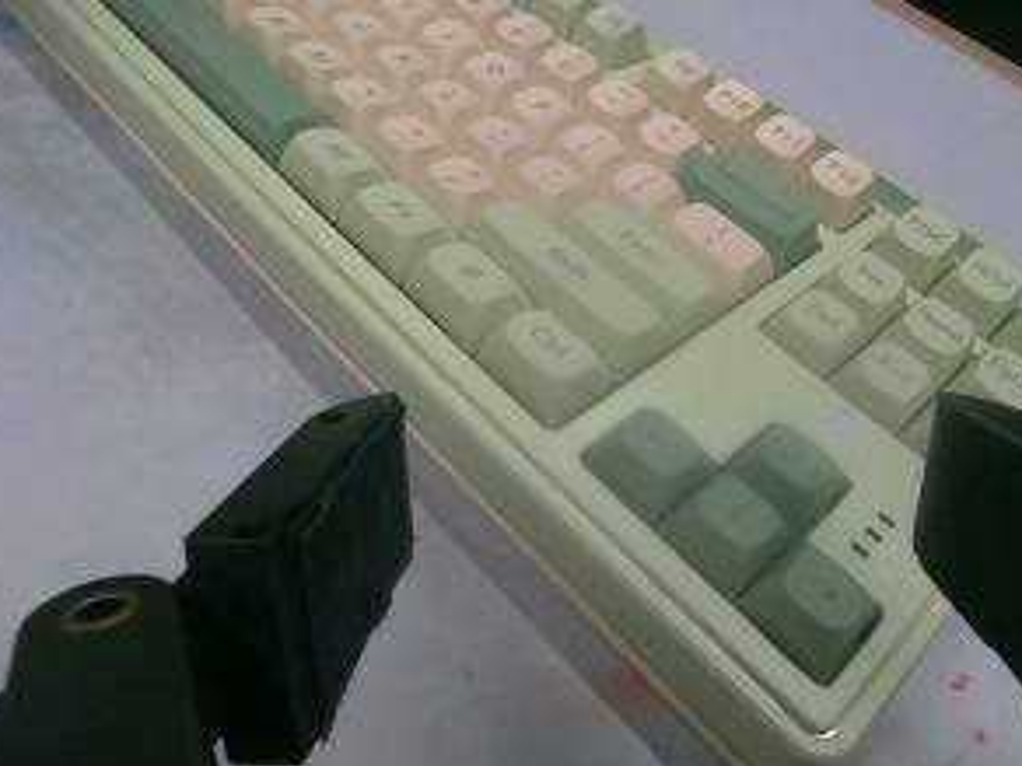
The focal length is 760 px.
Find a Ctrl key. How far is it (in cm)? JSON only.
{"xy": [537, 358], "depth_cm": 14.3}
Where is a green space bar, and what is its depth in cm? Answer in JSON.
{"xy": [215, 61], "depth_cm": 18.1}
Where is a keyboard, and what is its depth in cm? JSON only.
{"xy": [663, 309], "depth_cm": 16.3}
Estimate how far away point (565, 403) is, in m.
0.143
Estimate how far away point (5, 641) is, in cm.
11.8
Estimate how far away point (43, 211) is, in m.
0.175
